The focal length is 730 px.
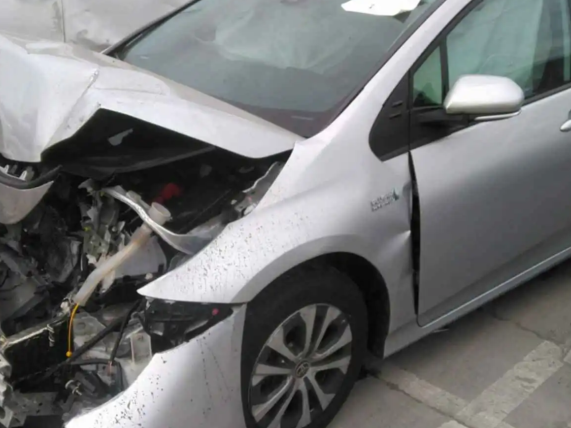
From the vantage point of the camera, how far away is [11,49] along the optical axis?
8.91 ft

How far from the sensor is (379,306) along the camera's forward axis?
2724 mm

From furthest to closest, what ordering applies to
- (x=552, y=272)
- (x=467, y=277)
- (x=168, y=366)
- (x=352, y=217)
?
(x=552, y=272)
(x=467, y=277)
(x=352, y=217)
(x=168, y=366)

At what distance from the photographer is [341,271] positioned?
2.59m

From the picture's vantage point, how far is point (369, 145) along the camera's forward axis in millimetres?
2550

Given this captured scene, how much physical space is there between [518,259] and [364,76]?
1.20 metres

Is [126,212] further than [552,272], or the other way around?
[552,272]

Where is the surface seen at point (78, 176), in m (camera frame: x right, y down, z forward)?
(-0.71, -0.13, 2.54)

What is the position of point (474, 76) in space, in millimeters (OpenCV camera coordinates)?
(702, -513, 2658)

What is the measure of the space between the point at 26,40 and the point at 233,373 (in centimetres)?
169

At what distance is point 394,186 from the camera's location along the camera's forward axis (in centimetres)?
260

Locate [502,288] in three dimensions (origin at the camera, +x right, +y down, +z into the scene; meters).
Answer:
(0.99, 0.34, 3.26)

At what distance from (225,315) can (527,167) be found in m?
1.57

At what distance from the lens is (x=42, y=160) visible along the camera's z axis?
7.49 ft

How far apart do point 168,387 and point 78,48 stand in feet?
5.50

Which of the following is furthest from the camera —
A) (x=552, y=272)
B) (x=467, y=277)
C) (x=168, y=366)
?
(x=552, y=272)

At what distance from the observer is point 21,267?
2.62 m

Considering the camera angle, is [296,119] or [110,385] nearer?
[110,385]

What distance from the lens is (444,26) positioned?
2786 mm

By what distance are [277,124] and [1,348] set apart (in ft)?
3.77

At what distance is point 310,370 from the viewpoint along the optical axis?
8.37 ft

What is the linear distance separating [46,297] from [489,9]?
2075mm

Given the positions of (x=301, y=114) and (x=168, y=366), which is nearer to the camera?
(x=168, y=366)
